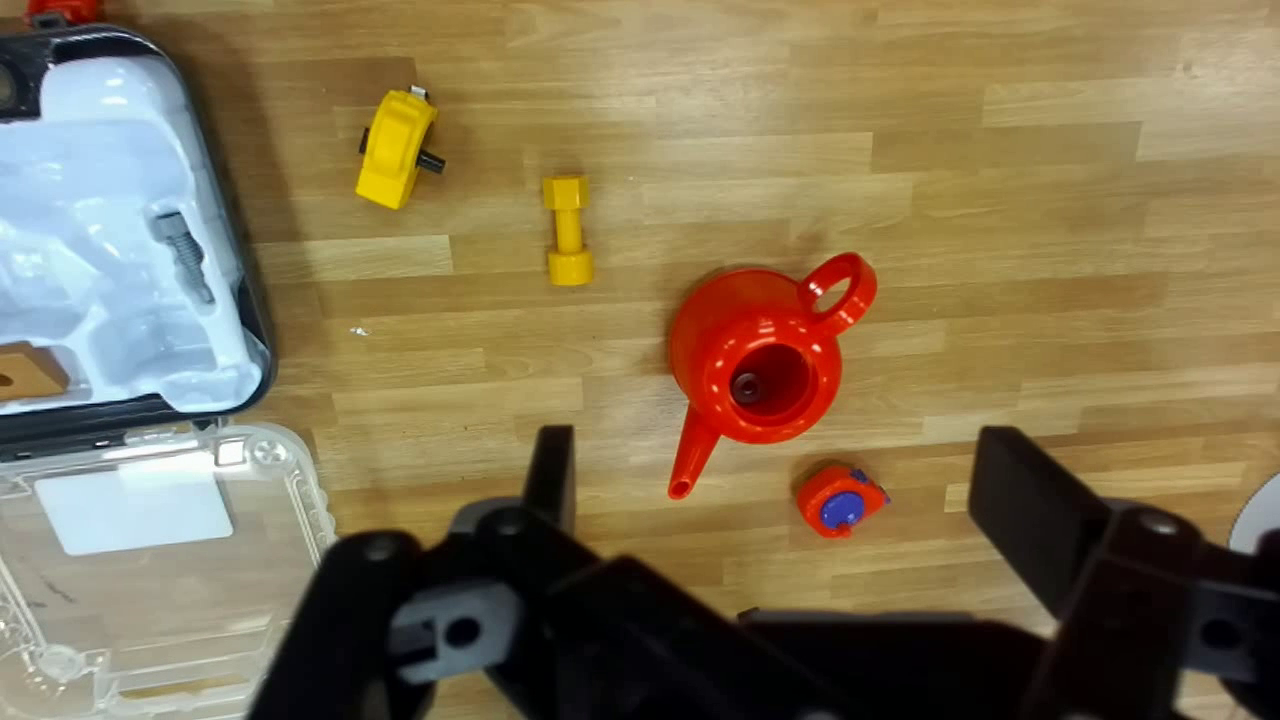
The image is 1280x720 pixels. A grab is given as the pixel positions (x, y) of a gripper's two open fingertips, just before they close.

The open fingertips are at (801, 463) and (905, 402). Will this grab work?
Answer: No

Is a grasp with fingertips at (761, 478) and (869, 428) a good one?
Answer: No

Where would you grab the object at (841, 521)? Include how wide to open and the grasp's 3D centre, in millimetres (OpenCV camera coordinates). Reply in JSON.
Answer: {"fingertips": [[788, 515], [881, 464]], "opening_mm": 81, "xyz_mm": [150, 98, 568]}

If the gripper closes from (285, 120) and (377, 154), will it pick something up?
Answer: No

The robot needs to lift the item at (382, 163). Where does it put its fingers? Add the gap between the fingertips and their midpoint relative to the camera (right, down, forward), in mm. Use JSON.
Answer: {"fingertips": [[352, 125], [440, 163]], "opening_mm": 53, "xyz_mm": [-144, -130, 433]}

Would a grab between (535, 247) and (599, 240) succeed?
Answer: Yes

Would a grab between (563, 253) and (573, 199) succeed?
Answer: No

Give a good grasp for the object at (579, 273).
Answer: [[540, 228], [596, 225]]

